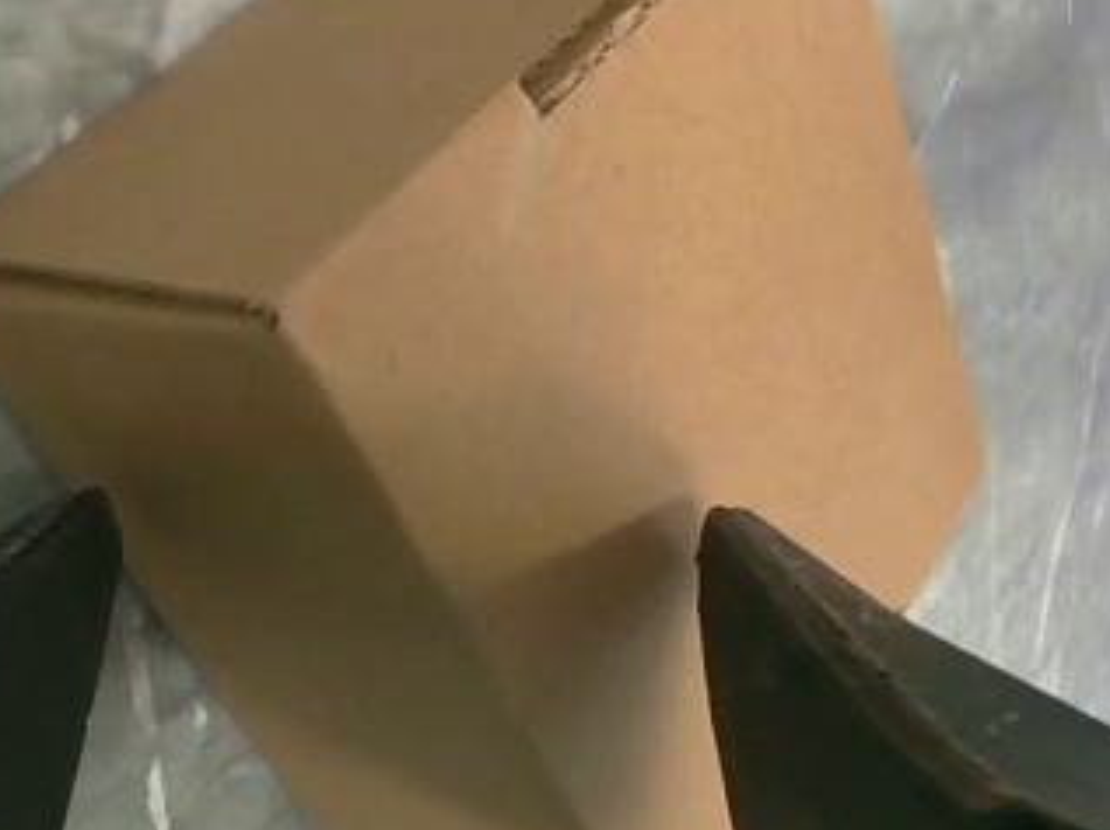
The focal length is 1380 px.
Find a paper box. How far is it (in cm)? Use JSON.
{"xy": [509, 253], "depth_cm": 12.8}
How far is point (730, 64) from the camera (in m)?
0.152
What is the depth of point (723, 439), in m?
0.159
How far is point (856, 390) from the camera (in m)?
0.181
